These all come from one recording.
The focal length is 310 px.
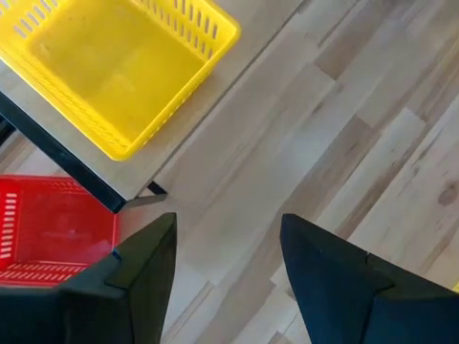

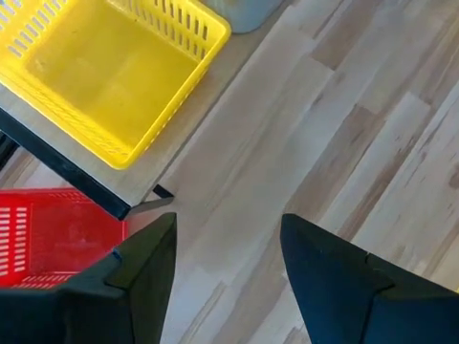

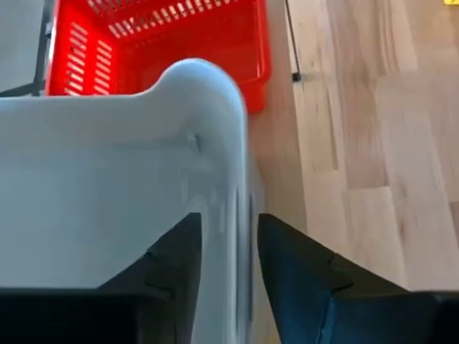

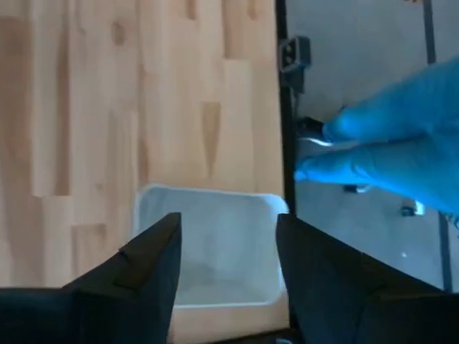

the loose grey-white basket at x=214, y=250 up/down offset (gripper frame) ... down 209 mm
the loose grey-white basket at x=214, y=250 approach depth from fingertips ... 298 mm
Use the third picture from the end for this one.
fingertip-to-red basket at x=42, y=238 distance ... 354 mm
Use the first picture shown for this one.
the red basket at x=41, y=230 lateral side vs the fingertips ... left
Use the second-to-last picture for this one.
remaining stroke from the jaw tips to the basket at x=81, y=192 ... 63 mm
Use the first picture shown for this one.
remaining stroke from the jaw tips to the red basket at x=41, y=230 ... 234 mm
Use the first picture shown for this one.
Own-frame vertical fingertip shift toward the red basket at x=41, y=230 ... down
